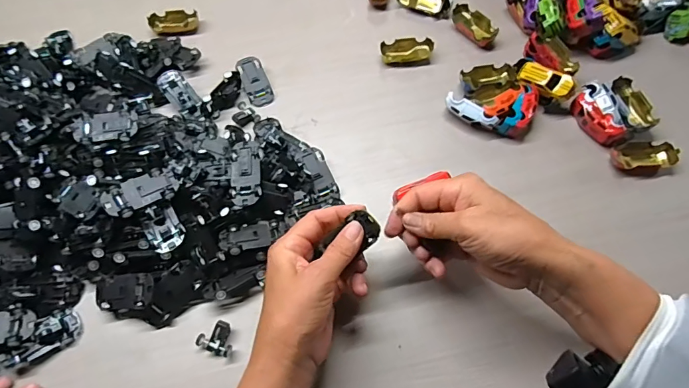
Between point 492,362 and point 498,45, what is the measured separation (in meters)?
0.395

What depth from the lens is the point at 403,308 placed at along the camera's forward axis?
0.388 m

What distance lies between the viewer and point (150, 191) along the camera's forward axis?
38.6 cm

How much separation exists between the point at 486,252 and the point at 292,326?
14.9 centimetres

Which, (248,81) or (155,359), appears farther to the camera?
(248,81)

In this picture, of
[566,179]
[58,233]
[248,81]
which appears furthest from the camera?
[248,81]

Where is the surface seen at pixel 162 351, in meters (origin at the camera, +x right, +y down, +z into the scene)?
(-0.161, 0.139, 0.374)

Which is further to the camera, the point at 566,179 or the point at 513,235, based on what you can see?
the point at 566,179

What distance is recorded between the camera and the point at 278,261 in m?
0.326

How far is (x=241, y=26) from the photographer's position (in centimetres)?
56.3

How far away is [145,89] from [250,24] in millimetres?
165

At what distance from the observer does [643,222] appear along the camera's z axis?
0.427m

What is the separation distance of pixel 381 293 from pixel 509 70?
1.009ft

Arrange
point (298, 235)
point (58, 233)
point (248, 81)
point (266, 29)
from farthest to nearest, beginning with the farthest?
point (266, 29) > point (248, 81) > point (58, 233) > point (298, 235)

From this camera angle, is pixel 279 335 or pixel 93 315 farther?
pixel 93 315

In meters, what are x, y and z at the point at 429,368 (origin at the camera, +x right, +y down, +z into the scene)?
(0.073, 0.150, 0.364)

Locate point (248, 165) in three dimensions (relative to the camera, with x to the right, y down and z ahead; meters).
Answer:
(-0.094, -0.028, 0.414)

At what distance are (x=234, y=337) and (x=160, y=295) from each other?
0.076 metres

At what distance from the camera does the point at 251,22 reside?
56.6 cm

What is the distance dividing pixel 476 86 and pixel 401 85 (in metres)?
0.088

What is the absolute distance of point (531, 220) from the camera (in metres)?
0.306

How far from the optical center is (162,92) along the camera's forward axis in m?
0.493

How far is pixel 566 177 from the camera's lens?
449 millimetres
